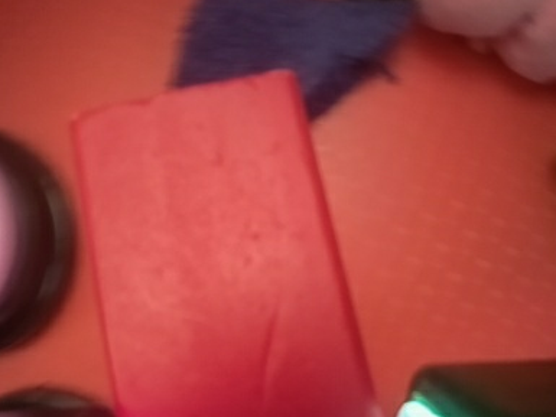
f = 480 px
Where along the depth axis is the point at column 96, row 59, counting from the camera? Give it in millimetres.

around 184 mm

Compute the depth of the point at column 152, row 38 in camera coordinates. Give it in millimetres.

around 185 mm

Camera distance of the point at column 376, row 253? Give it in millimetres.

around 173 mm

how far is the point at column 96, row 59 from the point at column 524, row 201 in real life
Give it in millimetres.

around 169 mm

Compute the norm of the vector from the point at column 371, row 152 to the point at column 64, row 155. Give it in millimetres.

around 114 mm

